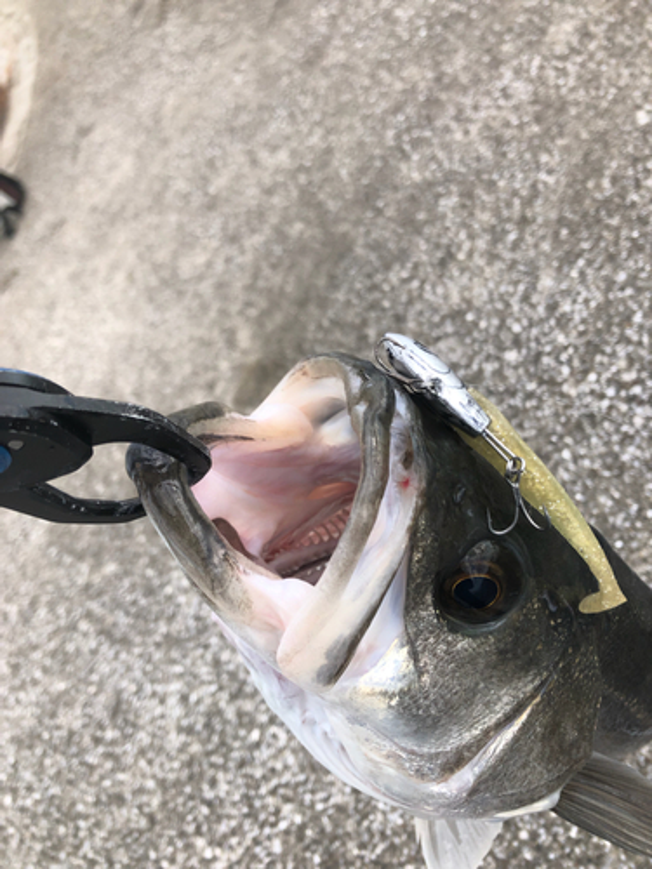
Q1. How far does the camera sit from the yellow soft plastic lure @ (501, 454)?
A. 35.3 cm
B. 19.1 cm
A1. B

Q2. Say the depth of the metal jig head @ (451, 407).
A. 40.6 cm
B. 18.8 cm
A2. B

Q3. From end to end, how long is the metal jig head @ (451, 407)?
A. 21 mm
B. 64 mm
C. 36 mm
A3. B

